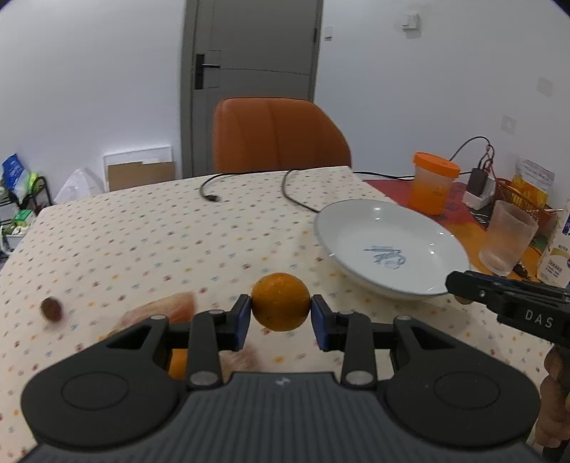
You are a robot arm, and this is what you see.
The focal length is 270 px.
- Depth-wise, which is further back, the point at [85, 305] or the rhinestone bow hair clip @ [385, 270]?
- I don't see the rhinestone bow hair clip anywhere in the frame.
- Guess how far the point at [260, 22] is from the lens. Use inches.
- 49.4 inches
- distance camera the point at [367, 106]
Use inches.
- 47.6 inches
- Which lies at the greater depth: the point at [199, 68] or the dotted tablecloth @ [142, 235]?
- the point at [199, 68]
